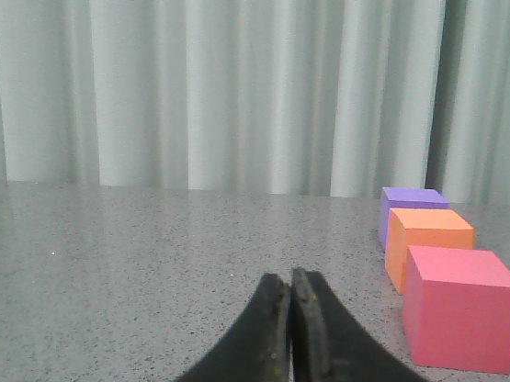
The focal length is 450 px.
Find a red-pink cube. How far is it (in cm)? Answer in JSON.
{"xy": [463, 296], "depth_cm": 27.5}
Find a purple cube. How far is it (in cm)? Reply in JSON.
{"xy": [393, 196], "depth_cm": 47.4}
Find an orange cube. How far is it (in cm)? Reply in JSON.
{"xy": [426, 227], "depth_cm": 37.2}
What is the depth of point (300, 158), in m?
0.71
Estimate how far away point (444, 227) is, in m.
0.37
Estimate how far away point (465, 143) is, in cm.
68.7
